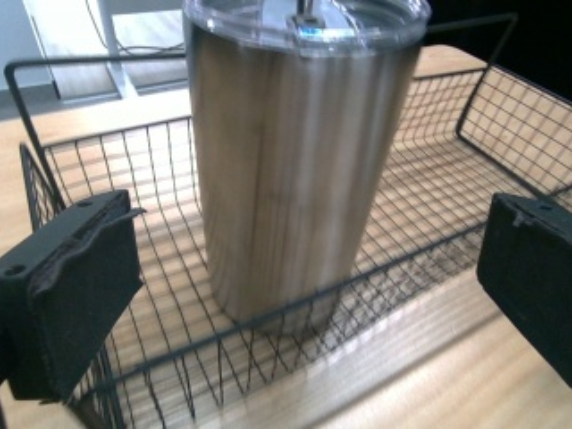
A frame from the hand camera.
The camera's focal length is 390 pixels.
<question>What's the distance to the spot at (67, 47) from the camera position? A rough figure will do.</question>
<answer>around 202 cm</answer>
<question>Tell me the distance from the viewpoint to the spot at (369, 329). A rough figure will do.</question>
<answer>around 23 cm</answer>
<question>Is the spot at (304, 331) in excess of 9 cm from the lens?</question>
<answer>yes</answer>
<question>Could you estimate how far the spot at (424, 147) is from the camera? A rough figure will do.</question>
<answer>around 38 cm</answer>
